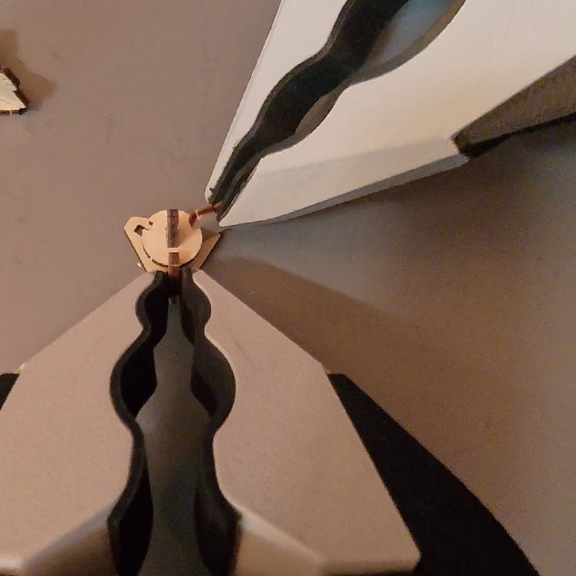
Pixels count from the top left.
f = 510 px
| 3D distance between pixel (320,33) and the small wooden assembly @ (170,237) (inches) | 2.4 |
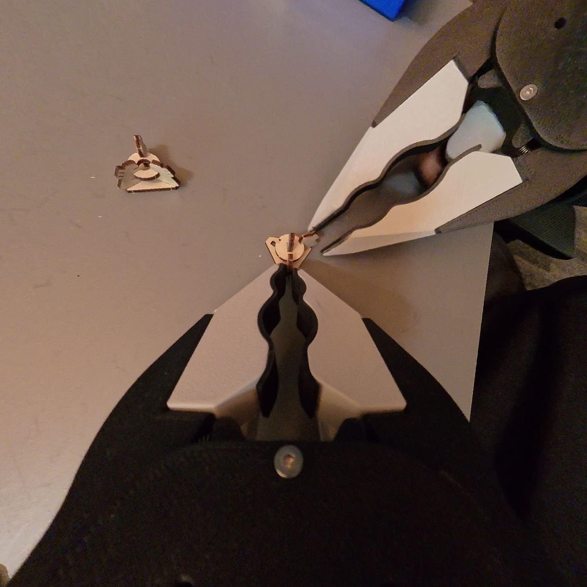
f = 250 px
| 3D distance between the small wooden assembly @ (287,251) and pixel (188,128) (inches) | 4.3 |
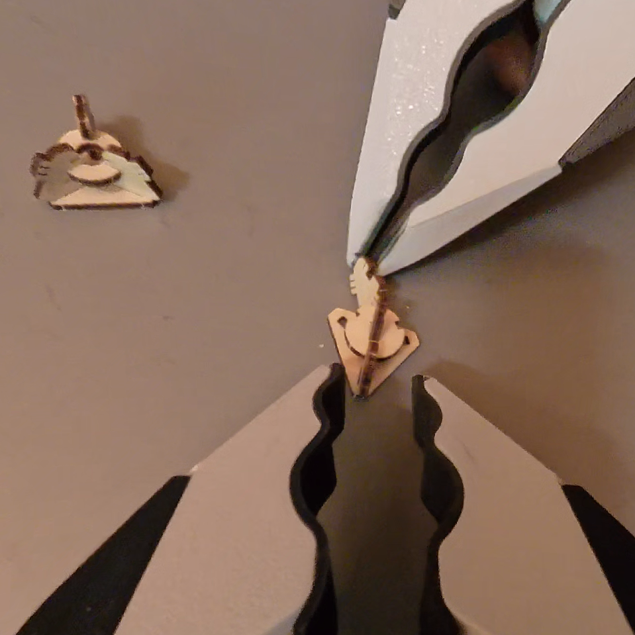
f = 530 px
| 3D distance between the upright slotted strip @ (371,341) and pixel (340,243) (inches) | 1.5 |
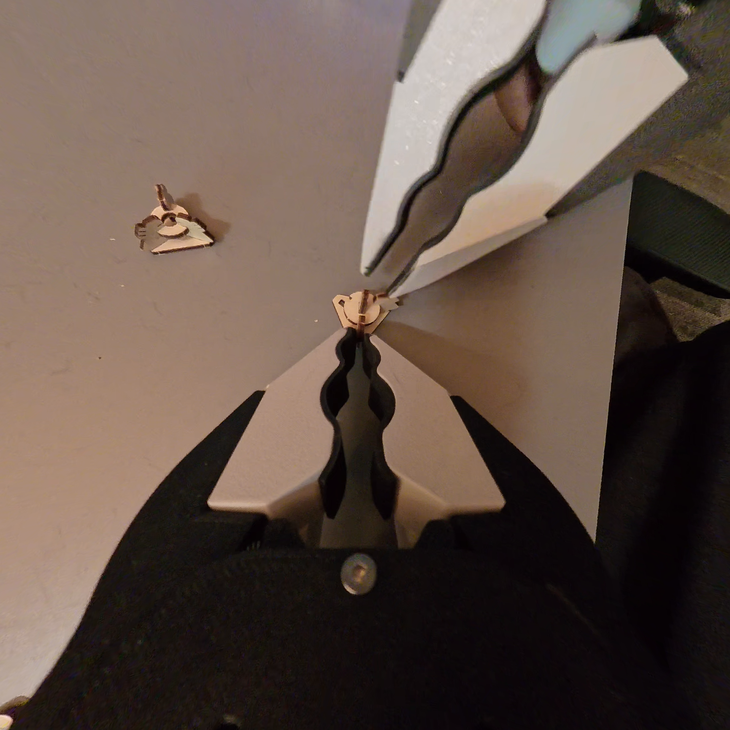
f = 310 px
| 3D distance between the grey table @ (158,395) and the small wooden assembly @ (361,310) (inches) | 3.9 |
